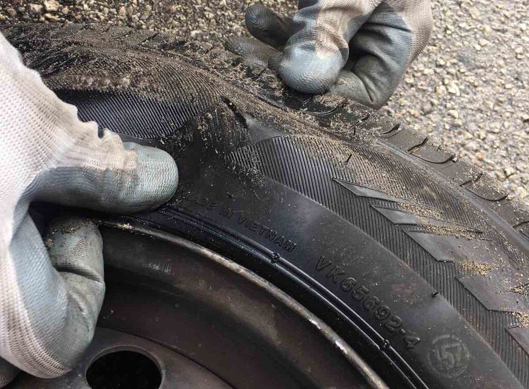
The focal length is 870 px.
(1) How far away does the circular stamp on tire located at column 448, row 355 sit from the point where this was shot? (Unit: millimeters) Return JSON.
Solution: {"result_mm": 344}
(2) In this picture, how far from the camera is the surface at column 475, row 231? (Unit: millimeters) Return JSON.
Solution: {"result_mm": 375}
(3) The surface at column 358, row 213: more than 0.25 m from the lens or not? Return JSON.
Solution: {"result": true}
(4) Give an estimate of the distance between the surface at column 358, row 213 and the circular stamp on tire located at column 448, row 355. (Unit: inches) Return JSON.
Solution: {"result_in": 2.7}
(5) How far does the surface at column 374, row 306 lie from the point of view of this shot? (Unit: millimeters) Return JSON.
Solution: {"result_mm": 350}
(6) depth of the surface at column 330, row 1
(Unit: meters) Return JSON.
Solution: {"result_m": 0.454}
